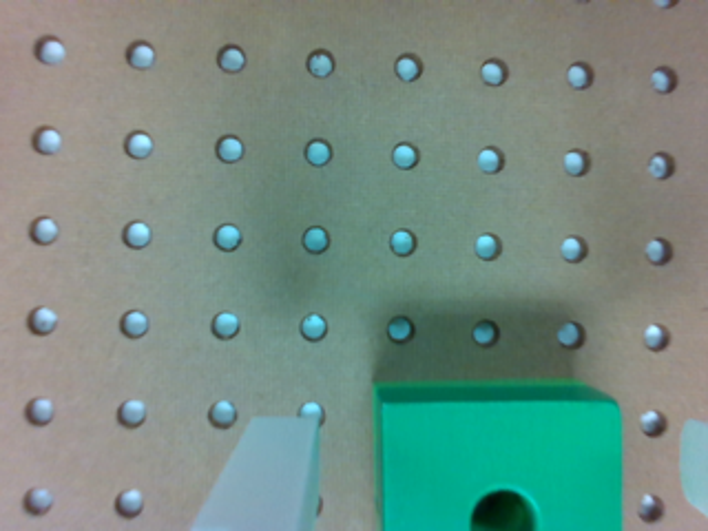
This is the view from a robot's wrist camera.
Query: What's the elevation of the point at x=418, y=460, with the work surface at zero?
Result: It's 32 mm up.
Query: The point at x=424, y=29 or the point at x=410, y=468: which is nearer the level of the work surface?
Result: It's the point at x=424, y=29.
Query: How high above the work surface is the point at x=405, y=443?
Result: Its height is 32 mm.
